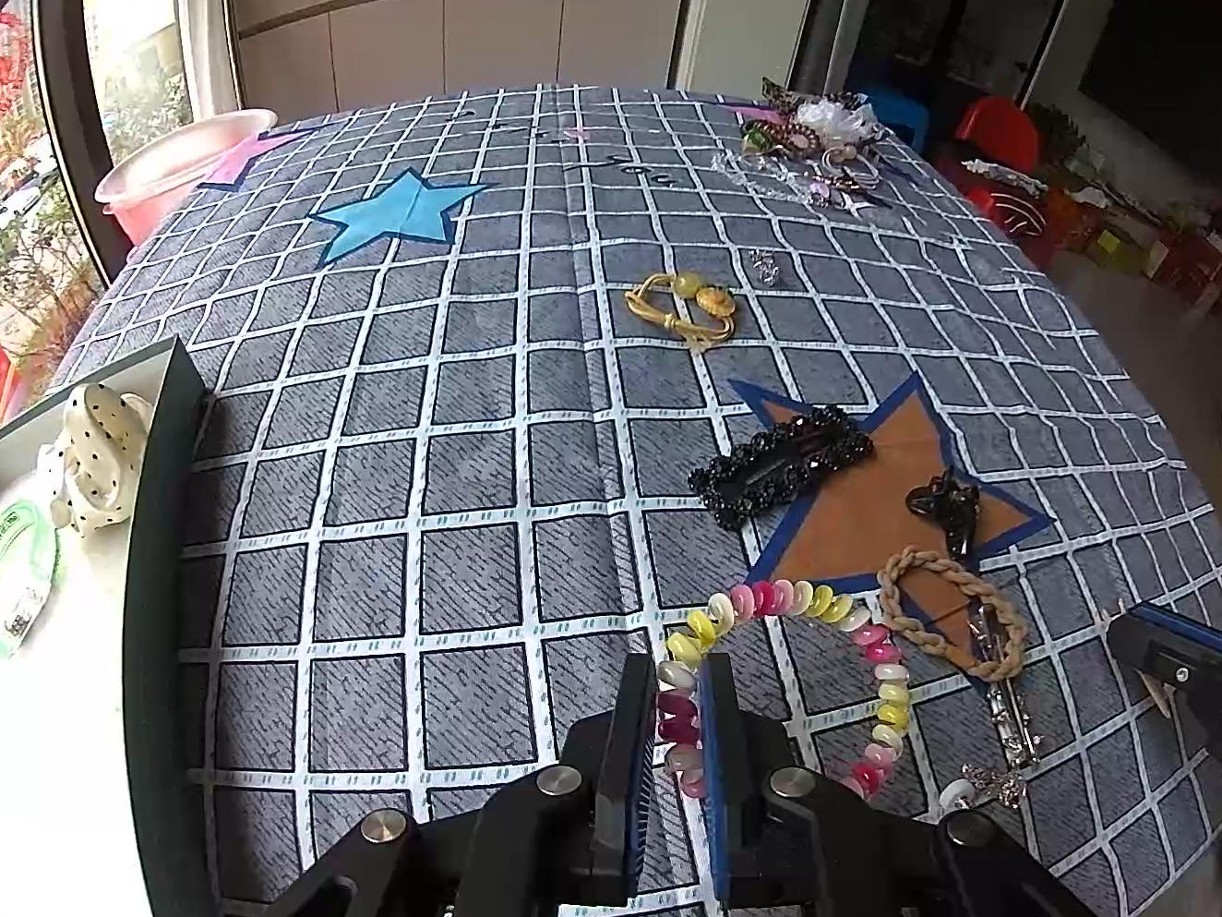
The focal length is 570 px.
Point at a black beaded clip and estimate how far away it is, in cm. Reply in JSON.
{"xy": [767, 470], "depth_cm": 21.3}
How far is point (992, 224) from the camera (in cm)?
42.9
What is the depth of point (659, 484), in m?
0.208
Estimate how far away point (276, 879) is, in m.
0.113
